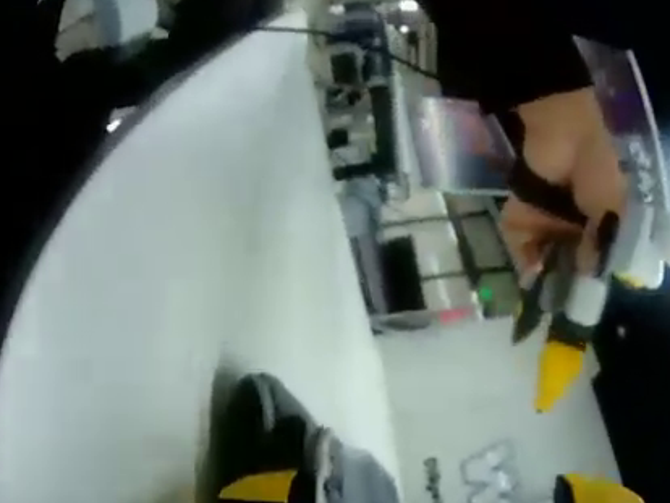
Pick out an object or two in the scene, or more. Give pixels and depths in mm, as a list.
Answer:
- table (159, 290): 109 mm

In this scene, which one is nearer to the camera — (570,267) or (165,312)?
(165,312)

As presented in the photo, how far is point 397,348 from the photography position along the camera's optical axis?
315.6cm

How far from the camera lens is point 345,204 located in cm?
263.8

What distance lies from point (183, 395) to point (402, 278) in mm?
3916

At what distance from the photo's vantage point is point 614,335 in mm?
2389

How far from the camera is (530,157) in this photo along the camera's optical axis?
8.65 inches

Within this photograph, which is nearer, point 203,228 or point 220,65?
point 203,228

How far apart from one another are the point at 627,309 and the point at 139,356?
349.2cm

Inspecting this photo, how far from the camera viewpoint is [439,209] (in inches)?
200.14

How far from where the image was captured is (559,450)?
86.08 inches

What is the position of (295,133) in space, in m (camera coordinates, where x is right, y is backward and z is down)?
(-0.050, -0.372, -0.133)

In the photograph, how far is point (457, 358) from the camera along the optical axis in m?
2.96

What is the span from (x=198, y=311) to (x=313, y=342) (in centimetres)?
18.5

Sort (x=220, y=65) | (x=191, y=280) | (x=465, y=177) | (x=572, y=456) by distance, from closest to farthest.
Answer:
1. (x=191, y=280)
2. (x=220, y=65)
3. (x=465, y=177)
4. (x=572, y=456)

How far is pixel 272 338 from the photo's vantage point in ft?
0.69

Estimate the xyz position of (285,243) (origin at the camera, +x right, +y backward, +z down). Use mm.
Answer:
(-41, -281, -7)

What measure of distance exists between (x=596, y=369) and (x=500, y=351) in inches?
41.74
